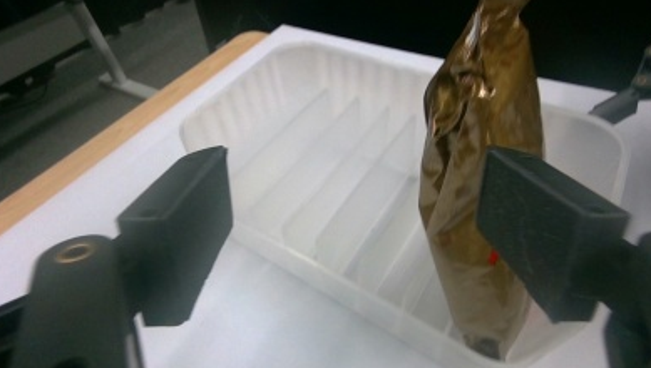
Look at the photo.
1. Does point (358, 57) lie beyond 70cm of the camera? (yes/no)
No.
2. Could you check which is nearer to the camera, point (342, 111) or point (260, 22)?
Of point (342, 111) and point (260, 22), the lower depth value goes to point (342, 111).
3. Hey, which is nearer the camera, point (111, 87) or point (121, 352)?
Comparing point (111, 87) and point (121, 352), the smaller distance from the camera belongs to point (121, 352).
4. Which is farther away in this picture, point (156, 97) or point (275, 12)?
Of the two, point (156, 97) and point (275, 12), the farther is point (275, 12).
